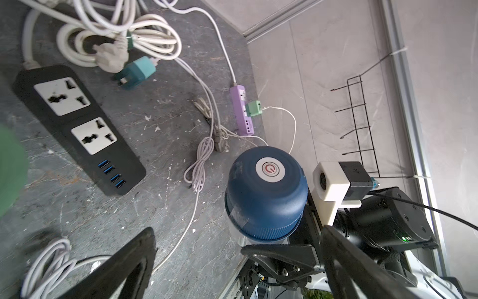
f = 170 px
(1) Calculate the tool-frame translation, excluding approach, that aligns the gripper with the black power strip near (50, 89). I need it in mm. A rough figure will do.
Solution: 201 to the left, 55 up
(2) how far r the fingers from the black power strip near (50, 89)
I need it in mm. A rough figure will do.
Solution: 241
